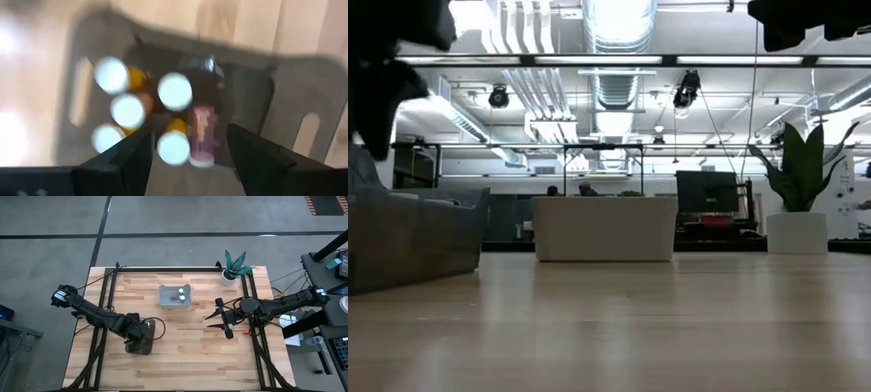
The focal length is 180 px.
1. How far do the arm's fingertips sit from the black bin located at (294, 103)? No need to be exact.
16 centimeters
